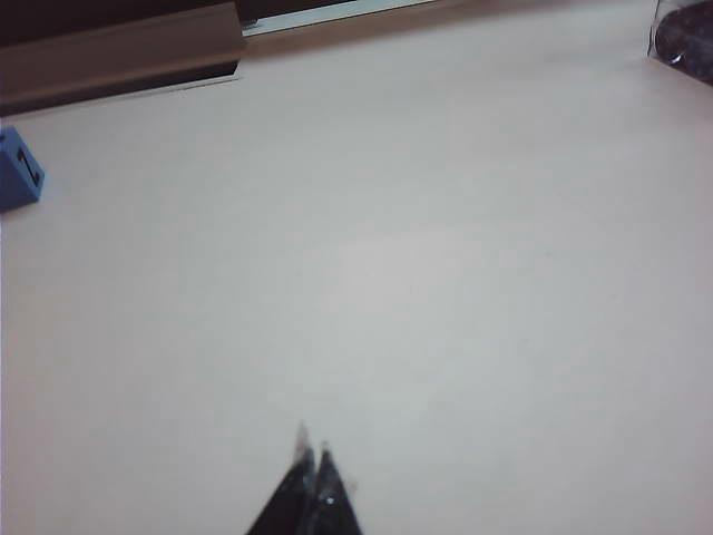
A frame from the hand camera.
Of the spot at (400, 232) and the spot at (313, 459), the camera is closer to the spot at (313, 459).
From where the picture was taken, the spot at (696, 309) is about 24 centimetres away.
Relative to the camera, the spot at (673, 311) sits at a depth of 24 centimetres.
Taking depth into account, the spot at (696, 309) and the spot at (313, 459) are 19 centimetres apart.
